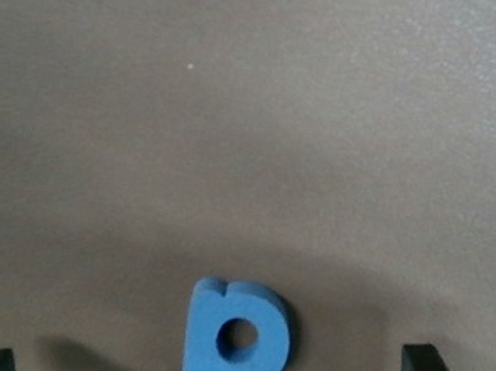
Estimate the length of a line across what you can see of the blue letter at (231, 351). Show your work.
Physical span ≈ 2.3 cm
Opposite edges: (186, 347), (287, 357)
Span in pixels = √((287 - 186)² + (357 - 347)²) = 101 px
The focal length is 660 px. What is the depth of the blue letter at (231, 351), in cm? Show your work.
Depth = focal length · physical span / span in pixels = 660 · 2.3 / 101 = 15.0 cm
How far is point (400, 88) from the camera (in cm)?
14.4
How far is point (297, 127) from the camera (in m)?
0.146
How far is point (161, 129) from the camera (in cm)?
14.8
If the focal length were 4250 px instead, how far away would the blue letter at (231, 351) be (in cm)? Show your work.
Depth = focal length · physical span / span in pixels = 4250 · 2.3 / 101 = 96.8 cm
